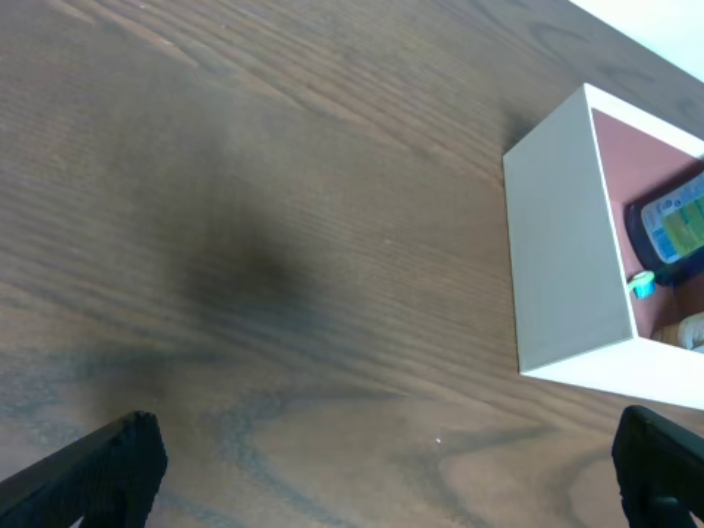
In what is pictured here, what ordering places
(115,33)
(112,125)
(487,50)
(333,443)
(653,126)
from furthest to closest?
(487,50) > (653,126) > (115,33) > (112,125) > (333,443)

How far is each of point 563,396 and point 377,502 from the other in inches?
6.19

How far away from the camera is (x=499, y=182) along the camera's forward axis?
385mm

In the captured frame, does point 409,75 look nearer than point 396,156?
No

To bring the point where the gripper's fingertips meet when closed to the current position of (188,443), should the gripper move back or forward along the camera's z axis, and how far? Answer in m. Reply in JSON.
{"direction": "forward", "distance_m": 0.132}

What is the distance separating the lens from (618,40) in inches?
23.02

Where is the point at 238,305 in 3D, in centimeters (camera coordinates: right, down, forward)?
(-6.1, 2.3, 26.2)

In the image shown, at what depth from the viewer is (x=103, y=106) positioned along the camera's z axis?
0.912ft

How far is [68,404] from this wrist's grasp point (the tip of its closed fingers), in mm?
179

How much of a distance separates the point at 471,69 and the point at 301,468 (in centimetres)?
36.7

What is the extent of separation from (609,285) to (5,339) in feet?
0.988

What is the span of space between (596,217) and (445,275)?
10.2cm

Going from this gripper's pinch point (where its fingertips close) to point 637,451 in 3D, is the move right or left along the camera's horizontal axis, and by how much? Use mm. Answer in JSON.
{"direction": "right", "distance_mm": 48}

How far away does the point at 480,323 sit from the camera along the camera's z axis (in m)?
0.321

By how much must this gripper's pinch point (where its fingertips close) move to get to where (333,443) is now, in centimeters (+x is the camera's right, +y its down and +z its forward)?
(-1.4, 6.1, 15.7)

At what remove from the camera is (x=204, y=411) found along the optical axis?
0.235 m

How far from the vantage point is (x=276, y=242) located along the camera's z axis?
0.286 meters

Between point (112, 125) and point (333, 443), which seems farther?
point (112, 125)

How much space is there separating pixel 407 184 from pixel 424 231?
3.8cm

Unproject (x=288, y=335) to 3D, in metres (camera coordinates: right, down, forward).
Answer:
(-0.035, 0.039, 0.266)

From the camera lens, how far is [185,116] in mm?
296

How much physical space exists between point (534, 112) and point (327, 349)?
0.322m

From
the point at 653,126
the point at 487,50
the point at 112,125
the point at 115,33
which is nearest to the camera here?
the point at 112,125

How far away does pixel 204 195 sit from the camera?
0.920 ft

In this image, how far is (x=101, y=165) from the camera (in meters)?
0.264

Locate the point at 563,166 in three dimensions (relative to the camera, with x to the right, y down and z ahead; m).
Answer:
(0.146, -0.067, 0.319)

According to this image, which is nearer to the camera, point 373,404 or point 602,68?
point 373,404
